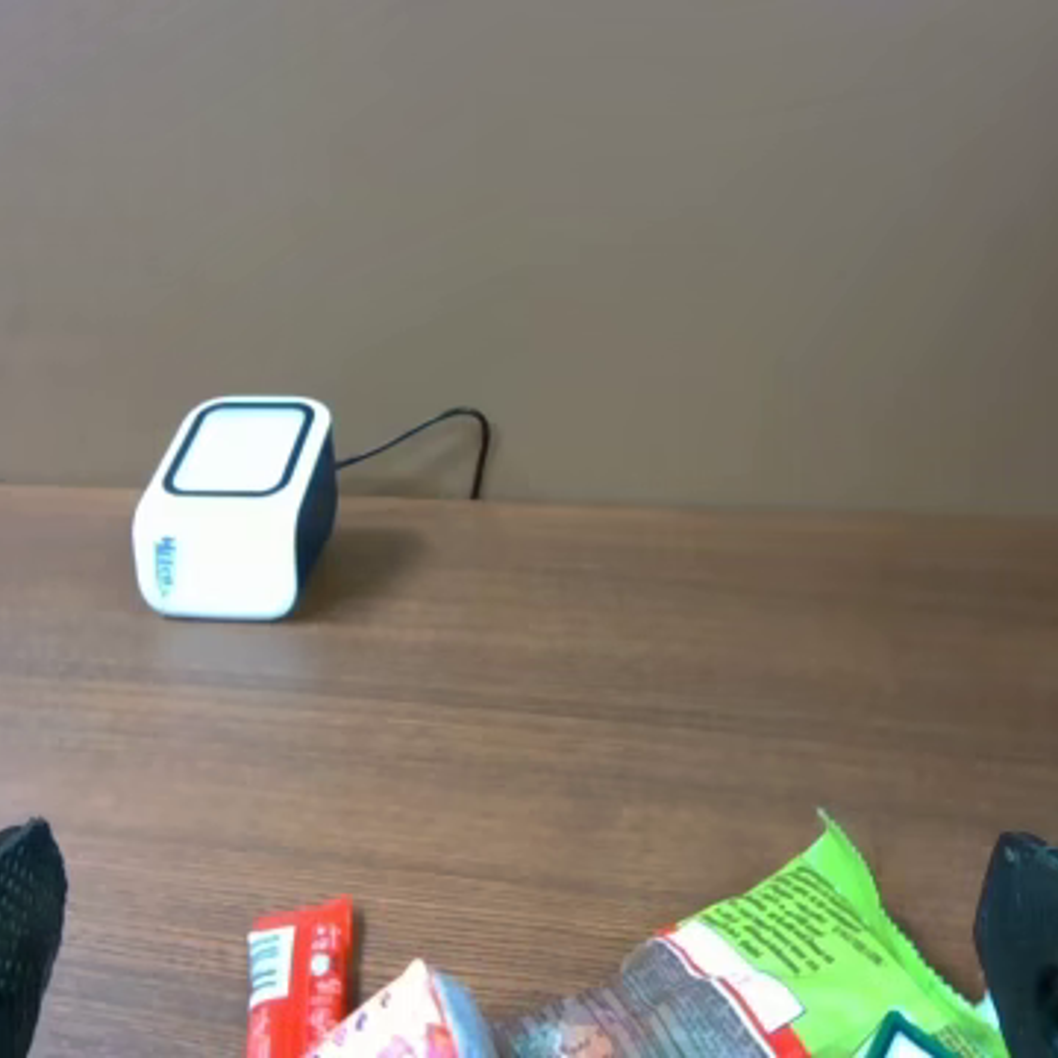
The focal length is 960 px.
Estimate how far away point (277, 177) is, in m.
0.58
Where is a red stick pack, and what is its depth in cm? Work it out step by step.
Location: (298, 938)
Edge pixels: (251, 977), (345, 977)
Size in pixels = 345 - 251 = 94 px
Real size ≈ 2.9 cm
Depth = focal length · real size / size in pixels = 960 · 2.9 / 94 = 29.6 cm
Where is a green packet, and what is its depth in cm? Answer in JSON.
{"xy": [780, 974], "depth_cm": 26.6}
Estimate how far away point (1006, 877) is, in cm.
9.0
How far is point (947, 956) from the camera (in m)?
0.30
